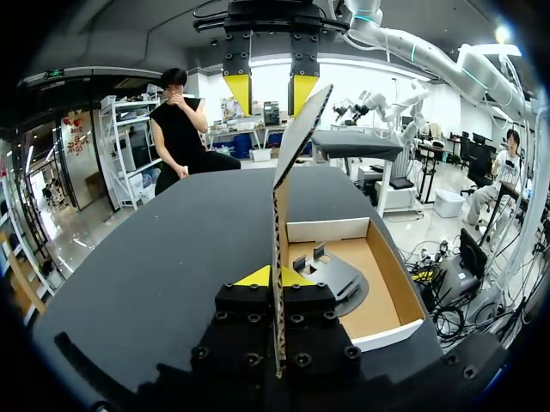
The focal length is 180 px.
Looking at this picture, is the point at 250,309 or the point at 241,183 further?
the point at 241,183

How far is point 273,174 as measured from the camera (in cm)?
63.2

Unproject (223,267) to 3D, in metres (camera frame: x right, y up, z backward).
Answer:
(-0.080, -0.099, -0.253)

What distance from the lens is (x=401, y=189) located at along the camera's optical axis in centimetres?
148.6

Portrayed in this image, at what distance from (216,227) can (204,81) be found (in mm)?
5300

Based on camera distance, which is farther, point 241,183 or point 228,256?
point 241,183

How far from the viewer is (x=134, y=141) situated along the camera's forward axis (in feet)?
7.264

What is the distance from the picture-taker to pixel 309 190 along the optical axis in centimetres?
48.5

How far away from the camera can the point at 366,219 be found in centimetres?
26.6

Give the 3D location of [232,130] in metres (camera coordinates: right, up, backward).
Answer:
(-1.108, 1.786, -4.238)

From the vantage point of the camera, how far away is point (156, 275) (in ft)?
0.763

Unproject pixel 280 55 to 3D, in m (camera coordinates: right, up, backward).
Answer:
(0.102, 3.699, -3.486)

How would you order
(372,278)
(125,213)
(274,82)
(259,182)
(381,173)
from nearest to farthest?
(372,278) → (259,182) → (381,173) → (125,213) → (274,82)

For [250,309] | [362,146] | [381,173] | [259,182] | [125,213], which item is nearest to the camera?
[250,309]

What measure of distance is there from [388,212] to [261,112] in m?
4.059

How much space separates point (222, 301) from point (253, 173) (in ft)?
2.007

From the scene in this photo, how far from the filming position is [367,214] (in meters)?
0.350

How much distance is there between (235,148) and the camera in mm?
4451

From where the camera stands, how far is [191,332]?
152 mm

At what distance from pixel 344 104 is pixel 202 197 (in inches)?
81.74

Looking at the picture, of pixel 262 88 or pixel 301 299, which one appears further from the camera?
pixel 262 88

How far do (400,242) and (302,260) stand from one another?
59.39 inches

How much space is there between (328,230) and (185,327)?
9.86 inches
